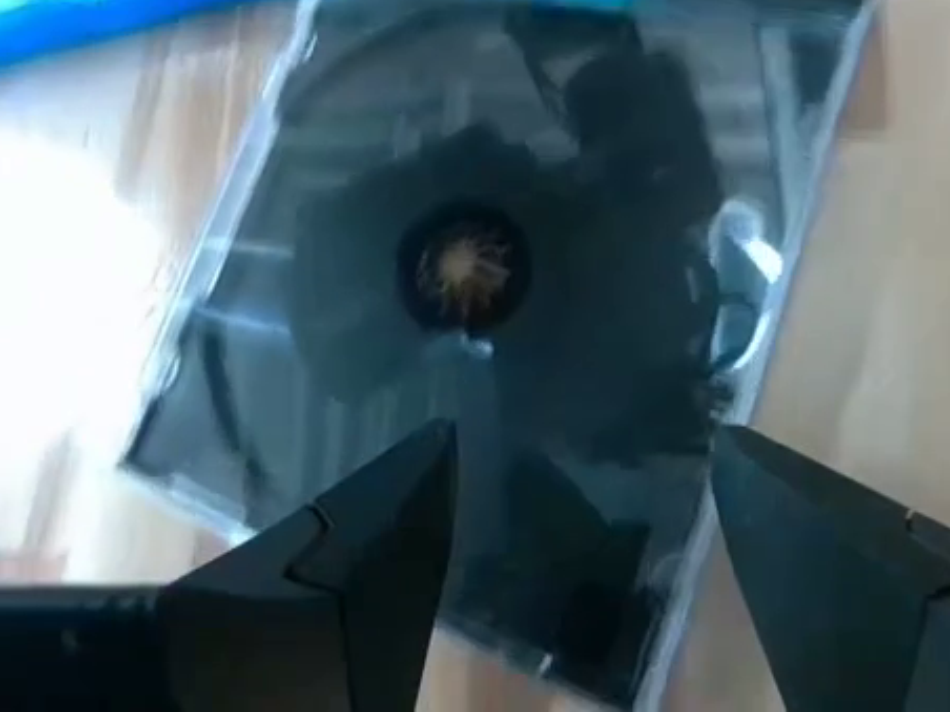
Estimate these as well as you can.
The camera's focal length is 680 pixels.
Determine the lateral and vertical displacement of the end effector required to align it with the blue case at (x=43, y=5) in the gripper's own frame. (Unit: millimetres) It's 146mm to the left and 79mm up in the gripper's frame.
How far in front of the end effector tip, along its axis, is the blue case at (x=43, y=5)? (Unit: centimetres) Roughly 10.8cm ahead of the tips.
